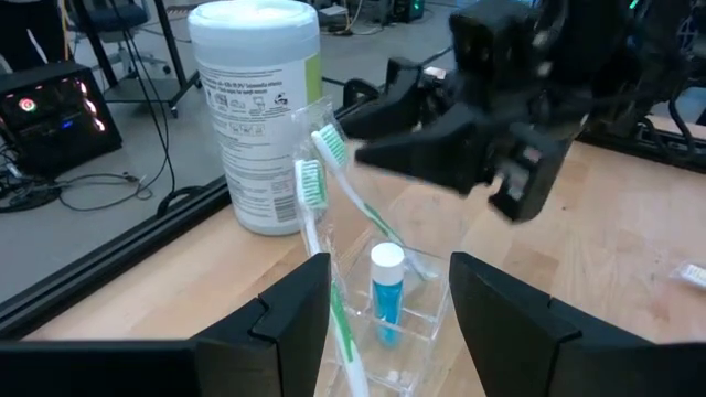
[request] Does pointing the jaws straight at the cup seen at <425, 332> require an upward or a downward shift in the gripper camera image?
[reply] down
[request] How distant is the blue white-capped tube seen at <386, 289> from the gripper fingertips? In millimeters, please. No need to be exact.
[reply] 141
[request] sideways offset the cup seen at <425, 332> vs gripper
In millimeters, please. No need to be exact.
[reply] 47 right
